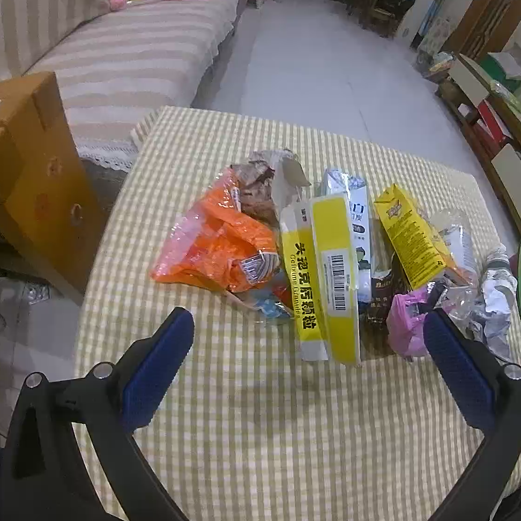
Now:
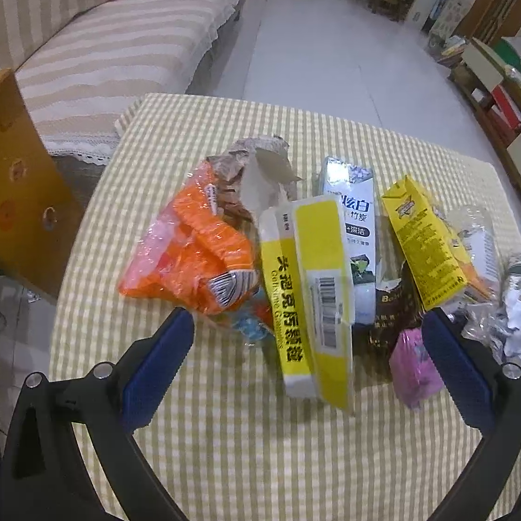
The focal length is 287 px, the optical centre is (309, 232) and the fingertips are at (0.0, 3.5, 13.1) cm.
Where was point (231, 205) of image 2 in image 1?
[248, 206]
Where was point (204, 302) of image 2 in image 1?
[235, 280]
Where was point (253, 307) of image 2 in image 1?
[272, 287]
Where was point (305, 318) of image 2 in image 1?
[319, 292]
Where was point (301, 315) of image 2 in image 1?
[315, 290]
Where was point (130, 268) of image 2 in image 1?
[161, 258]
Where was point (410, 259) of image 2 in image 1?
[398, 251]
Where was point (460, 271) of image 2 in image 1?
[440, 257]
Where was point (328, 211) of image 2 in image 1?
[338, 206]
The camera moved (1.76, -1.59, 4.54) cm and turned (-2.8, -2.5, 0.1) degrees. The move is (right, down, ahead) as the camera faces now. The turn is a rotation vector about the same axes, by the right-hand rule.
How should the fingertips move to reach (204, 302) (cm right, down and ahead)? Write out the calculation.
Same point in image 1: (235, 280)
Lens distortion: too large to triangulate
Depth by eye ≈ 16.0 cm
Right of the camera ≈ -6.3 cm
Down from the camera ≈ 4.2 cm
From the fingertips = (right, down, depth) - fingertips = (-6.3, 4.2, 16.0) - (0.0, 3.5, 13.1) = (-6.3, 0.7, 2.9) cm
Would closing now pinch that exact spot? no
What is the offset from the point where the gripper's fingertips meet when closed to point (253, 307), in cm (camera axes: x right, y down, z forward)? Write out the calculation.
Same point in image 1: (272, 287)
Lens distortion: small
Without the rotation = (272, 287) rotated by (2.8, 2.5, -0.1) degrees = (285, 272)
Parallax in y = 272 - 307 = -35 px
Pixels from centre = 272 - 232 = 40 px
Depth = (focal length × move down - pixels from centre × move ahead) / parallax = (287 × (-1.59) - 40 × 4.54) / (-35) = (-456.33 - 181.6) / (-35) = -637.93 / (-35) = 18.2 cm
Right of the camera ≈ -3.7 cm
Down from the camera ≈ 4.9 cm
From the fingertips = (right, down, depth) - fingertips = (-3.7, 4.9, 18.2) - (0.0, 3.5, 13.1) = (-3.7, 1.4, 5.1) cm
Would closing now pinch that exact spot? no
